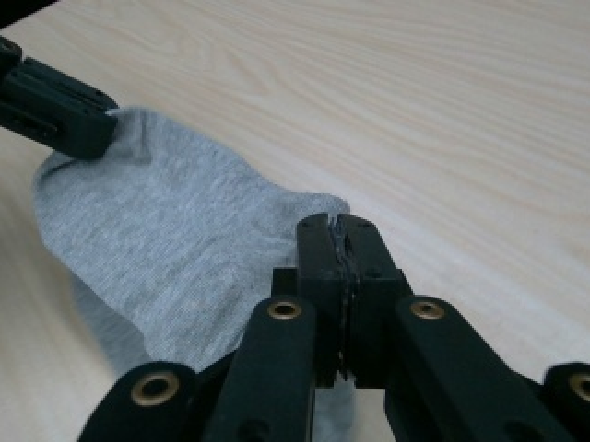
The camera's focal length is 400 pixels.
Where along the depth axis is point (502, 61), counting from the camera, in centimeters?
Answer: 26.6
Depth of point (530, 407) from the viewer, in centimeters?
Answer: 4.7
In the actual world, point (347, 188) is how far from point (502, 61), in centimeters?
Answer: 14.9
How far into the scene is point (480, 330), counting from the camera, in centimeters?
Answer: 16.8
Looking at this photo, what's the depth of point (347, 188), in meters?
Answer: 0.221
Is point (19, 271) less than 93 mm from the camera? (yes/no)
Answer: no
